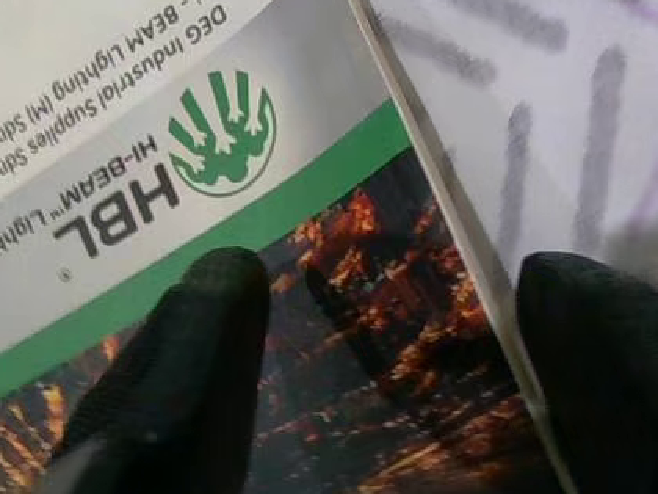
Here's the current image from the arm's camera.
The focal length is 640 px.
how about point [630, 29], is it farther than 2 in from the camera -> yes
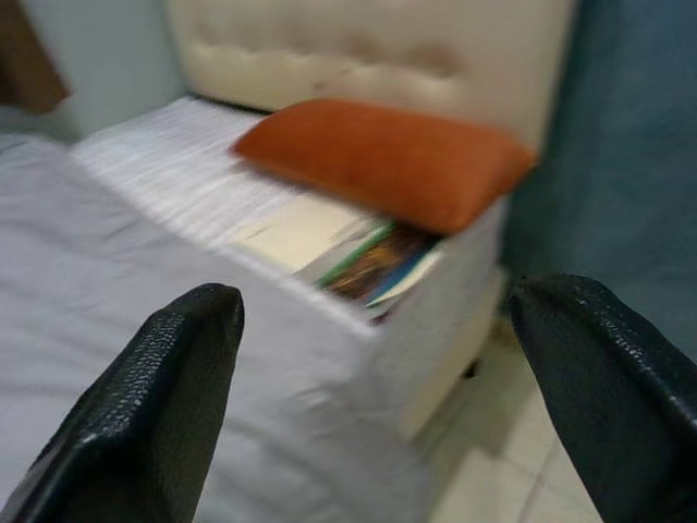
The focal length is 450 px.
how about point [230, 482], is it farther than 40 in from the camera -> no
